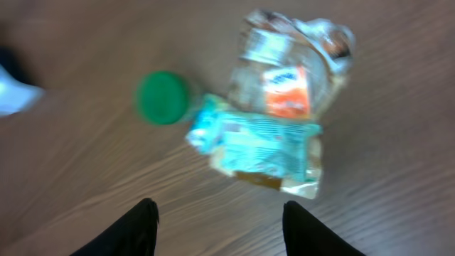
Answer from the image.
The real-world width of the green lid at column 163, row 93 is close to 6.4 cm.
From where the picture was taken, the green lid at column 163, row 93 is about 26.9 cm away.
